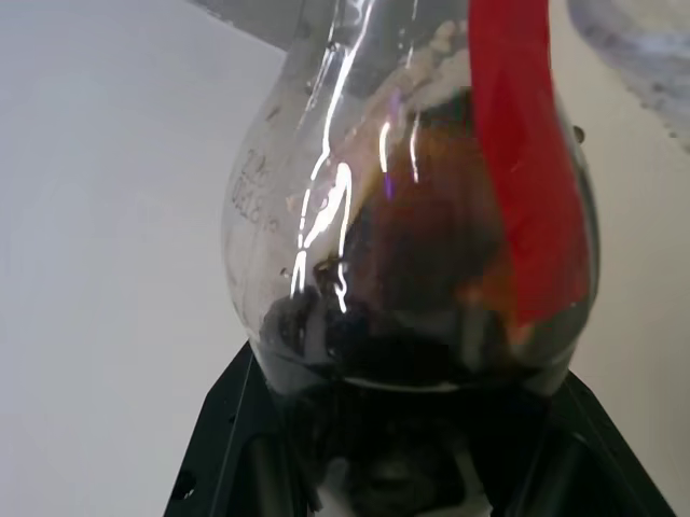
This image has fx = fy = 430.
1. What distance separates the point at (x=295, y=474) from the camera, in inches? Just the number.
2.7
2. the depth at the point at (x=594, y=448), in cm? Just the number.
6.3
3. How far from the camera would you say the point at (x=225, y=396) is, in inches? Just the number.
2.7
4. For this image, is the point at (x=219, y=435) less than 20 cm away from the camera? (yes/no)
yes
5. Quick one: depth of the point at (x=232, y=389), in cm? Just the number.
7.0
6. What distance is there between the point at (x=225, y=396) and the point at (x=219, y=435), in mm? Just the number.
7
